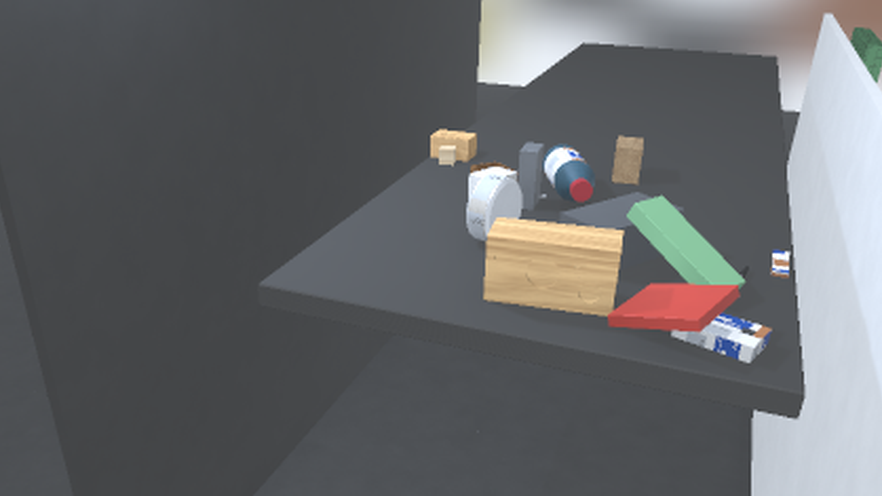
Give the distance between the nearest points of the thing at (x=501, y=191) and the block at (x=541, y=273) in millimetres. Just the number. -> 73
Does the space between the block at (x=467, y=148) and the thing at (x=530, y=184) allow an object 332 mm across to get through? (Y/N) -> N
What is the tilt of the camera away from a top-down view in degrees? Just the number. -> 67
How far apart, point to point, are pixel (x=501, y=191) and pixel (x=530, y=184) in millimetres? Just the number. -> 152
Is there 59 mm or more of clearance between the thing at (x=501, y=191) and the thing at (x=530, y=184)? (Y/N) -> Y
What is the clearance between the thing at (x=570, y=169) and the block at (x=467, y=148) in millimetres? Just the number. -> 149
